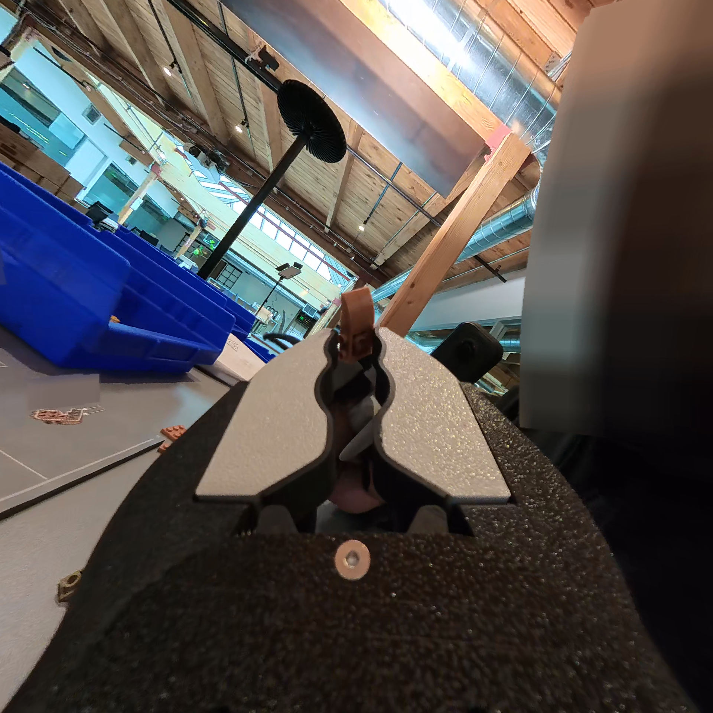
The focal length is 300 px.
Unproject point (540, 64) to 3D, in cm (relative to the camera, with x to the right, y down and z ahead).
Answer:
(117.4, -186.4, 191.2)

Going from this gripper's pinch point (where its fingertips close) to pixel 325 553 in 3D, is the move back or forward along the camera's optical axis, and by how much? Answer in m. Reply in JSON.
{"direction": "back", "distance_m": 0.093}

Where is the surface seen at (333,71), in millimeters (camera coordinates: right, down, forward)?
(-161, -1970, 2071)

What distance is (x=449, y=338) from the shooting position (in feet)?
0.86

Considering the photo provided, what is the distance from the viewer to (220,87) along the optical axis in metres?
4.44

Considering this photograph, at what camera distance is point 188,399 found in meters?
0.35

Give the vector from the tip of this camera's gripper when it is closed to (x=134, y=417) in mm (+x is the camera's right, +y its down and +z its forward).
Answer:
(-180, 61, 101)

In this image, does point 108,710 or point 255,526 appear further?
point 255,526

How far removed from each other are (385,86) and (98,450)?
107.69 inches

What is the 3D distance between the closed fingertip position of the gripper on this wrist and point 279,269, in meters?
4.29

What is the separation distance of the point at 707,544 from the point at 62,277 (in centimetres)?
47.1

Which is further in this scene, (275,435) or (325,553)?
(275,435)

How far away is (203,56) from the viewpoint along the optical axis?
4.10 m

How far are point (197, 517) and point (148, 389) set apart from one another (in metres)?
0.30

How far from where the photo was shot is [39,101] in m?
4.81

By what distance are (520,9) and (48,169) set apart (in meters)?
3.07

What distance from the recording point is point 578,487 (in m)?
0.24

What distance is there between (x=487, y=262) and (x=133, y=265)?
4.30 metres

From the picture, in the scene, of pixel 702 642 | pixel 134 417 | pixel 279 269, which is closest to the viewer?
pixel 702 642

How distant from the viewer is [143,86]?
4953 mm

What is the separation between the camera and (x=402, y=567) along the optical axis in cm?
4.8

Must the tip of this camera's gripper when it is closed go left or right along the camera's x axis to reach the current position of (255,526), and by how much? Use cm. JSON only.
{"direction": "left", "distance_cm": 2.0}

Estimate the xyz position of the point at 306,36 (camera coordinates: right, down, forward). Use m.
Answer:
(-0.328, -2.121, 1.980)

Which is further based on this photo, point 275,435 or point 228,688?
point 275,435

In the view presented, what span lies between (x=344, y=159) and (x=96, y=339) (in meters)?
4.51

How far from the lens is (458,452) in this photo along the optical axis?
0.07m

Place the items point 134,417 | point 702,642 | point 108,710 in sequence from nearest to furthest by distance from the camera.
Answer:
point 108,710 < point 702,642 < point 134,417
